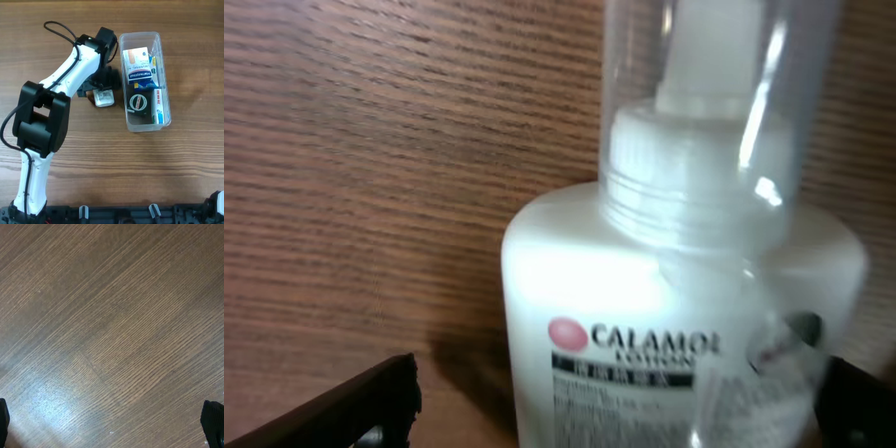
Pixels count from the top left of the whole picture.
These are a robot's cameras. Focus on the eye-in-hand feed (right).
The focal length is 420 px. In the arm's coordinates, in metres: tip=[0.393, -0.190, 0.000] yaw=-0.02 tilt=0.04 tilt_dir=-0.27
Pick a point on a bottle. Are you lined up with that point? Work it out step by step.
Bottle: at (642, 306)
Where the gripper would land: (614, 377)
Error right in the image ≈ 0.004 m
Error up in the image ≈ 0.033 m
Image right, in the arm's axes = (cos(yaw), sin(yaw)) = (cos(-0.02), sin(-0.02)) = (1.000, -0.020)
Image up, in the arm's axes = (-sin(yaw), cos(yaw)) = (0.020, 1.000)
Move = error right * image right + error up * image up = 0.004 * (1.000, -0.020) + 0.033 * (0.020, 1.000) = (0.005, 0.033) m
Goal = tip + move = (0.393, -0.190) + (0.005, 0.033) = (0.398, -0.157) m
Length of the move = sqrt(0.005^2 + 0.033^2) = 0.033 m
Lined up (within 0.02 m)? 0.033 >= 0.02, so no
